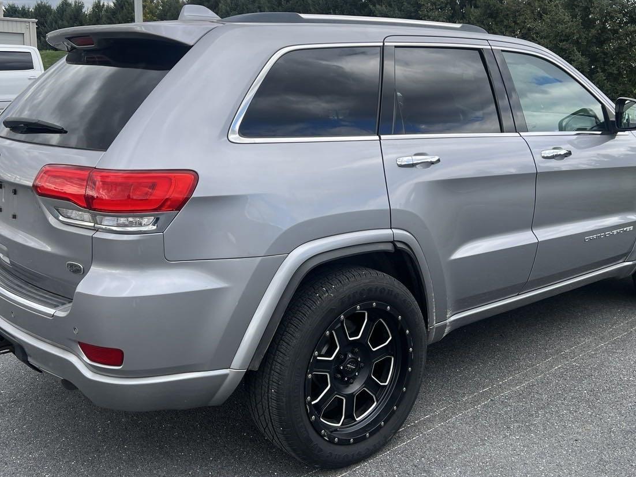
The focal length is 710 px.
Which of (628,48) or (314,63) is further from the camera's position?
(628,48)

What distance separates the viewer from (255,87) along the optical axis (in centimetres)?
273

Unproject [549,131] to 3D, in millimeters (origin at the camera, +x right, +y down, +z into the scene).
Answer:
(1274, -590, 3812)

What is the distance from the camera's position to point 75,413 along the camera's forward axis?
341 centimetres

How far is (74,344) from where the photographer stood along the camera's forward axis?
2.58m

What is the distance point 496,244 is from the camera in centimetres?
345

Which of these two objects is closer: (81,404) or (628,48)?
(81,404)

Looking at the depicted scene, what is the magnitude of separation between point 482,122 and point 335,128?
951 millimetres

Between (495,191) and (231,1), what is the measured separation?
1409 inches

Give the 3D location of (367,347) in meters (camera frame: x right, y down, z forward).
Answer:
(0.21, 0.45, 2.98)

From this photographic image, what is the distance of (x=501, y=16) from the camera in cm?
2461

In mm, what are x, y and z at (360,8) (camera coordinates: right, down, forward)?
(1884, -10241, 31046)

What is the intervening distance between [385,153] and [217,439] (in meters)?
1.45

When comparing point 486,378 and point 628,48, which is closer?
point 486,378

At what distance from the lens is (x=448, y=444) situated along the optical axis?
10.2 ft

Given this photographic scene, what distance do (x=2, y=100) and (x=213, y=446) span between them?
1400 centimetres

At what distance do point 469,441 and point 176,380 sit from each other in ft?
4.37

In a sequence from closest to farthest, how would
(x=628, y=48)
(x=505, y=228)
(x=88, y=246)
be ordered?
(x=88, y=246), (x=505, y=228), (x=628, y=48)

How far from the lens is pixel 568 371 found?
3811mm

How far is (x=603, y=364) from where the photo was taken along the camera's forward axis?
389cm

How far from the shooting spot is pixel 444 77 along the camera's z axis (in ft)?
11.2

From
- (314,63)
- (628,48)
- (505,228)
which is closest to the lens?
(314,63)

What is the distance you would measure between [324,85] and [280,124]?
32 centimetres
